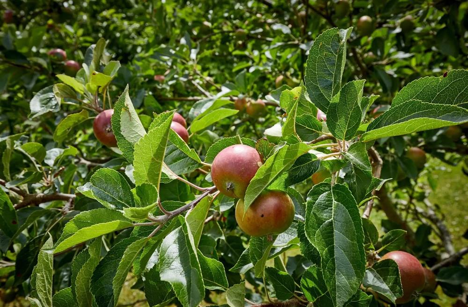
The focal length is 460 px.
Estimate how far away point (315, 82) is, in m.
0.500
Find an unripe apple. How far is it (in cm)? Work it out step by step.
Pixel: (266, 214)
Opposite edges: (237, 223), (293, 206)
Span in pixels = √((293 - 237)² + (223 - 206)²) = 59 px
Actual span ≈ 5.9 cm
Depth = focal length · actual span / span in pixels = 460 · 5.9 / 59 = 46.0 cm
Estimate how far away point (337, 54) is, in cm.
48.7
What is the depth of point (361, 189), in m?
0.471
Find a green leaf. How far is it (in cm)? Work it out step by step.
Pixel: (326, 67)
Opposite edges: (317, 107), (335, 28)
Span in pixels = √((335 - 317)² + (107 - 28)²) = 81 px
Actual span ≈ 8.7 cm
Depth = focal length · actual span / span in pixels = 460 · 8.7 / 81 = 49.4 cm
